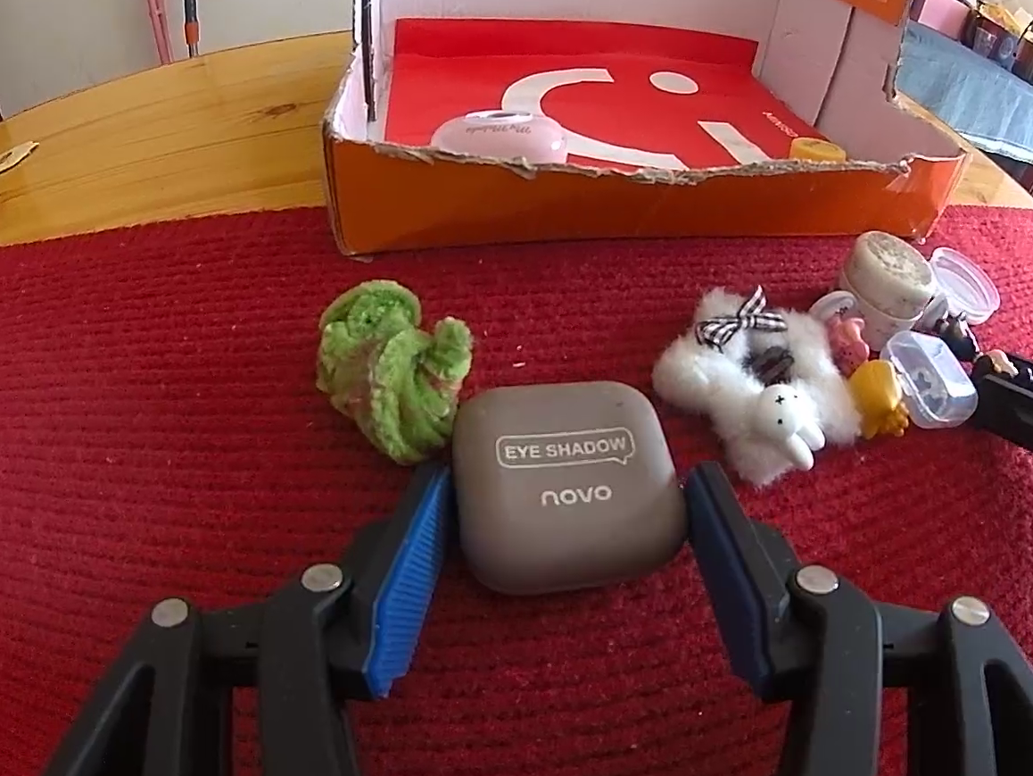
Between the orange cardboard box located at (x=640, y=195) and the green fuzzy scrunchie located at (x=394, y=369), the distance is 4 inches.
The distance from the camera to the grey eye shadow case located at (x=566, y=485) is 4 inches.
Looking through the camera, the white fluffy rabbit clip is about 6 inches away.
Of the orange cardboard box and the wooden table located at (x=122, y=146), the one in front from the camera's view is the orange cardboard box.
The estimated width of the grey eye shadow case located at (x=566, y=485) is 2 inches.
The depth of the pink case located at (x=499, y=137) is 7 inches.
